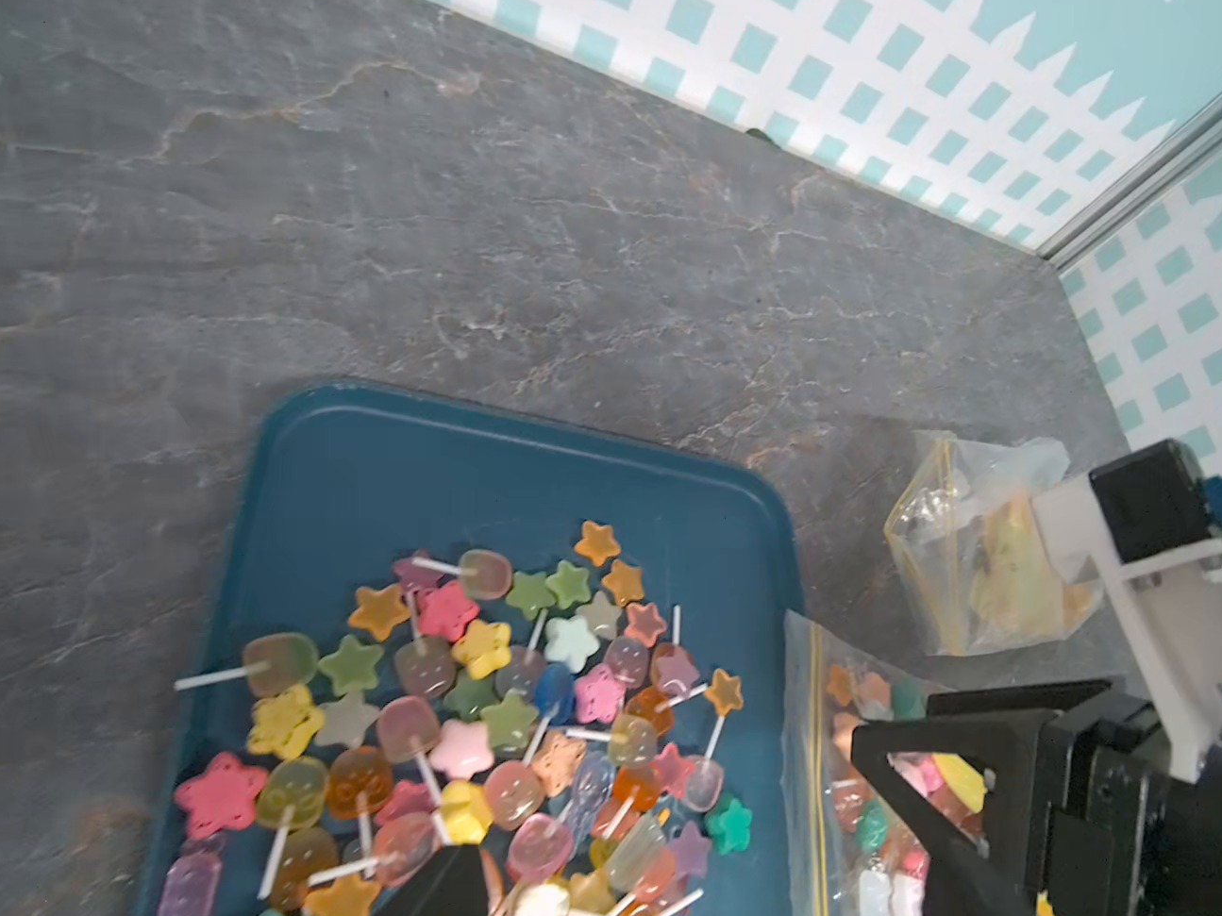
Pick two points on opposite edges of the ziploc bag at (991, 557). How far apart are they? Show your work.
Actual span ≈ 13.0 cm
Edge pixels: (961, 440), (1015, 647)
Span in the image = √((1015 − 961)² + (647 − 440)²) = 214 px
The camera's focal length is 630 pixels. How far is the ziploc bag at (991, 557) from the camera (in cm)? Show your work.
Depth = focal length × actual span / span in the image = 630 × 13.0 / 214 = 38.3 cm
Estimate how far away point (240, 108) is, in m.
0.316
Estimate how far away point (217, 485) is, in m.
0.251
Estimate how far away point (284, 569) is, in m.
0.247
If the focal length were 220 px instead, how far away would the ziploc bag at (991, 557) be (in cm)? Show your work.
Depth = focal length × actual span / span in the image = 220 × 13.0 / 214 = 13.4 cm
